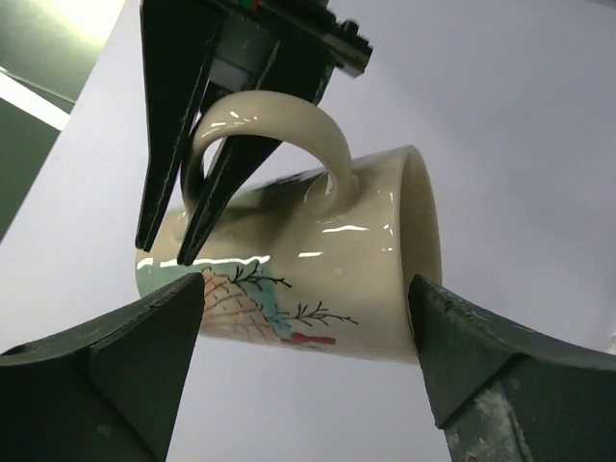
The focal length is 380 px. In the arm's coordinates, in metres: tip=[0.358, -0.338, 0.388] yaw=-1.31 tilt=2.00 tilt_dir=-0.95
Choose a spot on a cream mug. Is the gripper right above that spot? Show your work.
Cream mug: at (311, 257)
Going straight down, the gripper lands at: (304, 283)
Gap right in the picture: about 0.005 m
Gap up in the picture: about -0.021 m, ignoring height (the point only appears above the landing spot because of the viewpoint)
Picture right, in the arm's axes = (cos(yaw), sin(yaw)) = (cos(-1.31), sin(-1.31)) = (0.258, -0.966)
Picture up, in the arm's axes = (-sin(yaw), cos(yaw)) = (0.966, 0.258)
Move = gap right * picture right + gap up * picture up = 0.005 * (0.258, -0.966) + (-0.021) * (0.966, 0.258) = (-0.019, -0.010) m
New position = tip + move = (0.358, -0.338) + (-0.019, -0.010) = (0.339, -0.348) m
Distance to move = sqrt((-0.019)^2 + (-0.010)^2) = 0.021 m
Lined up (within 0.02 m)? 0.021 >= 0.02, so no
